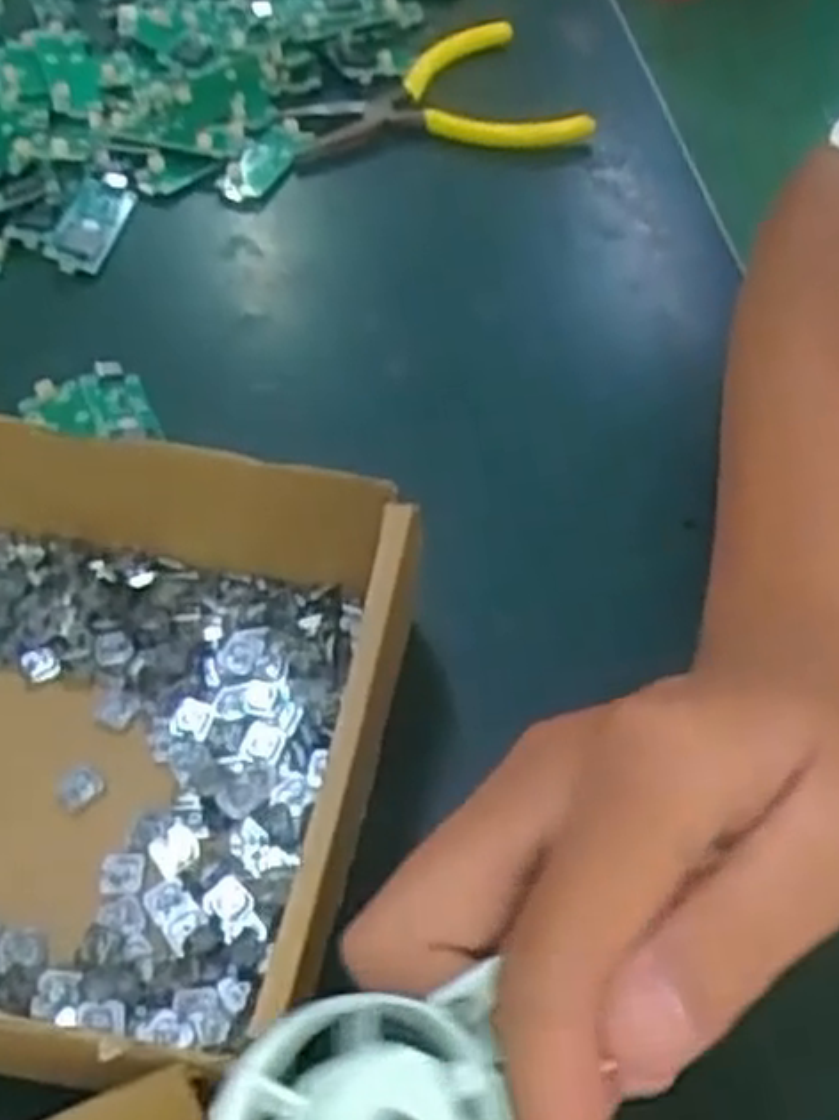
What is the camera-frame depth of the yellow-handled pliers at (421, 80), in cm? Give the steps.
Edge pixels: (295, 151), (594, 135)
Real size across the view ≈ 12.6 cm
Size in the image = sqrt((594 - 295)^2 + (151 - 135)^2) = 299 px
Focal length ≈ 1230 px
Depth = focal length * real size / size in the image = 1230 * 12.6 / 299 = 51.8 cm
